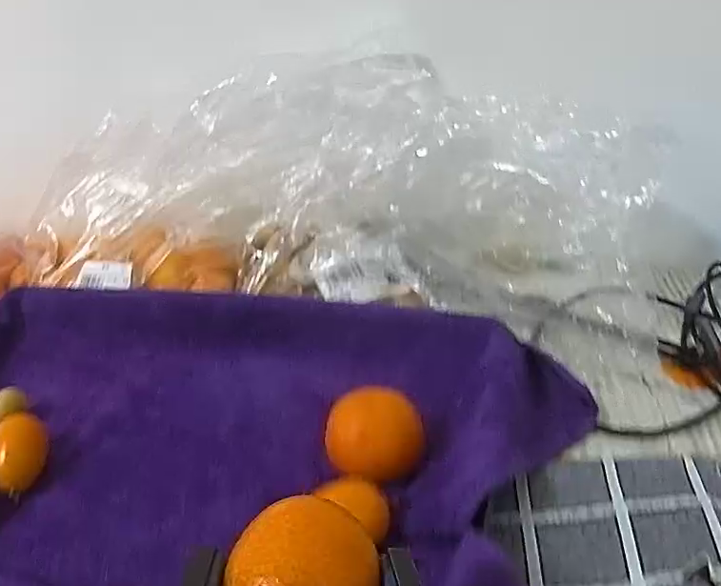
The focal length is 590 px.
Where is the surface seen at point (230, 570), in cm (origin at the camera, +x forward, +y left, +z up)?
(9.8, 2.4, -5.1)

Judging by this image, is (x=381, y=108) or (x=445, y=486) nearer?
(x=445, y=486)

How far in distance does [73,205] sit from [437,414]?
310mm

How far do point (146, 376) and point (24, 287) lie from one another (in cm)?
13.5

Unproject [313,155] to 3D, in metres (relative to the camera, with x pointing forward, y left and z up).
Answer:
(0.398, 0.030, 0.095)

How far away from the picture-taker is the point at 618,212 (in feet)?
1.154

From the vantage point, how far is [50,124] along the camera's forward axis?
17.44 inches

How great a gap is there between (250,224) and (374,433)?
219 mm

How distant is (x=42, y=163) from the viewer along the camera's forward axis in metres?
0.460

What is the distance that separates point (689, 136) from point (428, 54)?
20.6cm

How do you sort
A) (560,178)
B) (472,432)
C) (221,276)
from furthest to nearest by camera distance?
(221,276) → (560,178) → (472,432)

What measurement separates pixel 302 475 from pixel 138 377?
5.10 inches

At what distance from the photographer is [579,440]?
26.2cm

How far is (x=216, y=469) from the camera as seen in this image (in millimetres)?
255

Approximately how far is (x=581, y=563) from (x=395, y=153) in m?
0.264

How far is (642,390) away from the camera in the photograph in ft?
0.970

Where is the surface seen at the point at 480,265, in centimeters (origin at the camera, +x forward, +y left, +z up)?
(36.4, -7.5, 1.9)

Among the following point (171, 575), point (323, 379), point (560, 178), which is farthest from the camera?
point (560, 178)

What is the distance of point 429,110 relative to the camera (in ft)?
1.234

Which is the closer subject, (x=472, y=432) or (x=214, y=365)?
(x=472, y=432)

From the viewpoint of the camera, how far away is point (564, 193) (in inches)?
13.89

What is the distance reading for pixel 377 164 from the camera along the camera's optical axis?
376 millimetres

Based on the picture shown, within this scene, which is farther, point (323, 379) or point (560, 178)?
point (560, 178)
